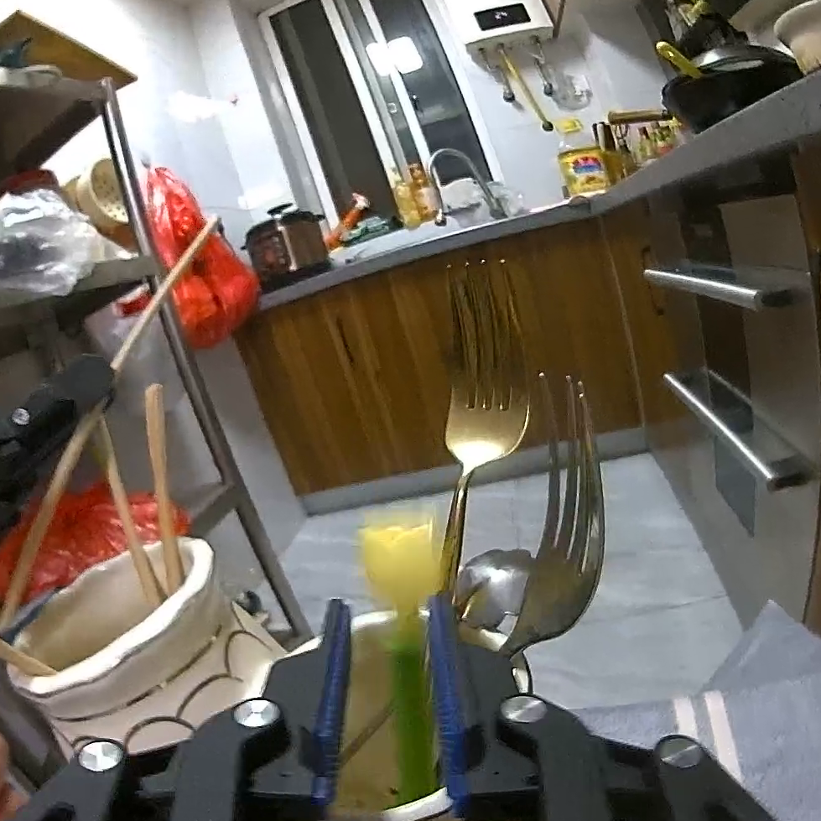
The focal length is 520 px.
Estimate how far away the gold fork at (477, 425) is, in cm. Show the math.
Real size ≈ 2.4 cm
Opposite edges: (446, 425), (526, 427)
Size in pixels = √((526 − 446)² + (427 − 425)²) = 80 px
Depth = focal length × real size / size in pixels = 520 × 2.4 / 80 = 15.6 cm
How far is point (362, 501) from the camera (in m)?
1.764
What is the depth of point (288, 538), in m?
1.714
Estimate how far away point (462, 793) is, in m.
0.067
